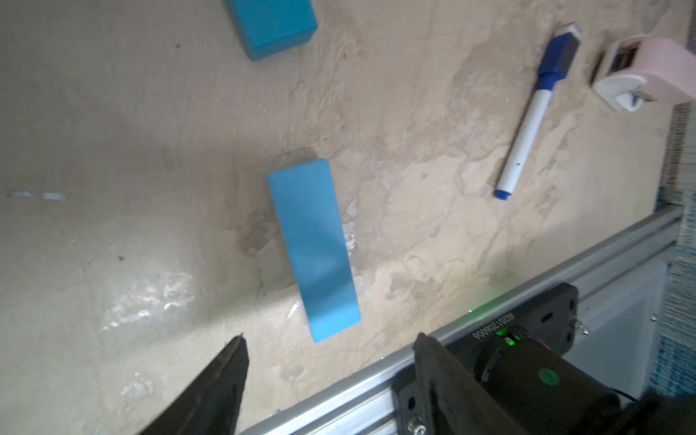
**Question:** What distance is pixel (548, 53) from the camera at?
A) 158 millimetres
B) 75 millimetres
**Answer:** A

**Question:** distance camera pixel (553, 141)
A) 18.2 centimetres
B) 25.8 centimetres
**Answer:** A

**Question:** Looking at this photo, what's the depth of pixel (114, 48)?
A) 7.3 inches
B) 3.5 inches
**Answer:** B

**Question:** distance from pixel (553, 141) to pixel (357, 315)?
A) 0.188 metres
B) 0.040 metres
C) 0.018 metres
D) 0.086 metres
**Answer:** A

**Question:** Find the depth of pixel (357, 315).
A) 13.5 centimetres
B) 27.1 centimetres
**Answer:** A

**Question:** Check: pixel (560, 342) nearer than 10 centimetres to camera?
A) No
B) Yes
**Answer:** A

